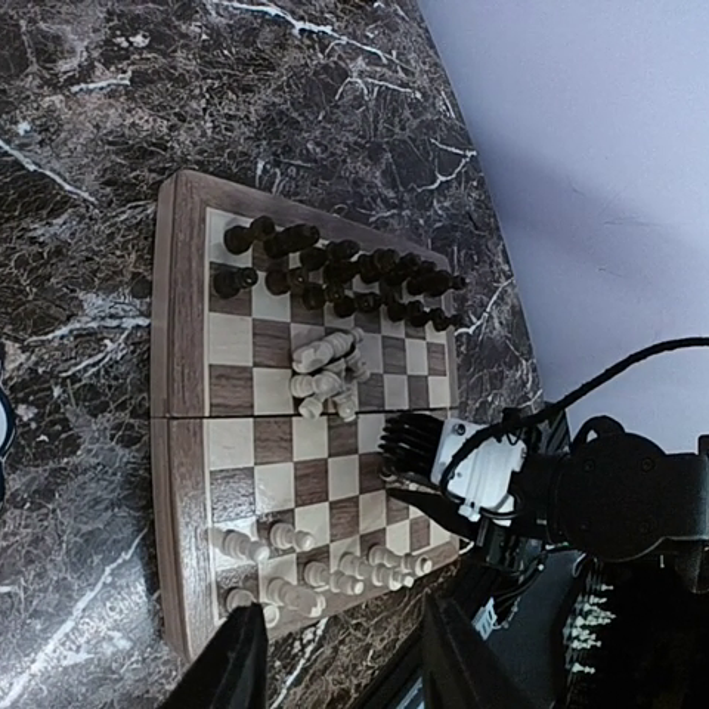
Prompt: Right or left: which way to slide the gripper toward the light chessboard at (238, 464)? Reply in plain English.
Response: Should be left.

Prompt: If the end effector travels 0.3 meters straight along where it's pointed, does it stop short of the light chessboard at (238, 464)?
Response: No

